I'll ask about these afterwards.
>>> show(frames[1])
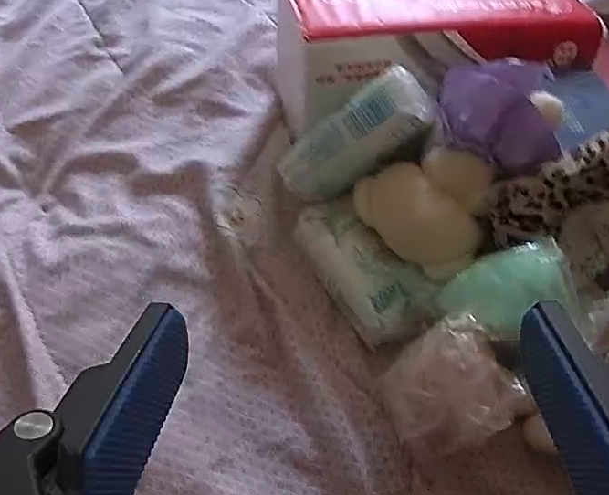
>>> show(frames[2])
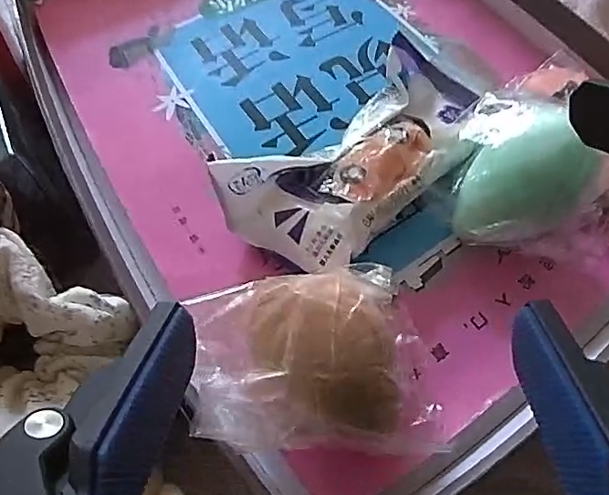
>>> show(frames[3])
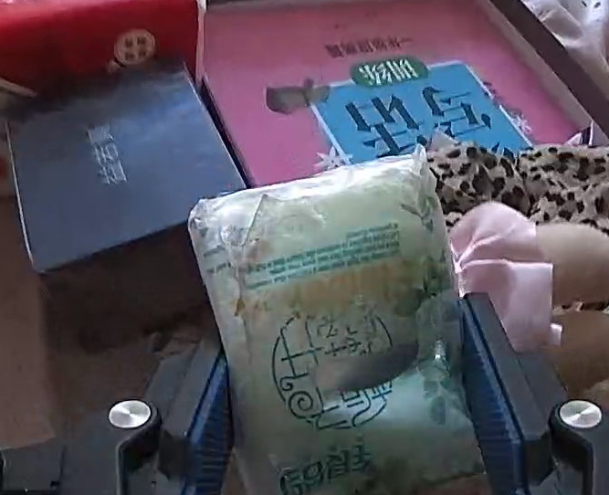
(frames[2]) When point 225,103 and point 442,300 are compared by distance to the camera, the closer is point 442,300.
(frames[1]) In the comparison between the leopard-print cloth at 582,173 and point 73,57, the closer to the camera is the leopard-print cloth at 582,173.
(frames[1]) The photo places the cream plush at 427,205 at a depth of 24.2cm.
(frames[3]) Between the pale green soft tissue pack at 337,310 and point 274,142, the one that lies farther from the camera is point 274,142.
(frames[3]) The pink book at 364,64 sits 30.2cm from the camera.
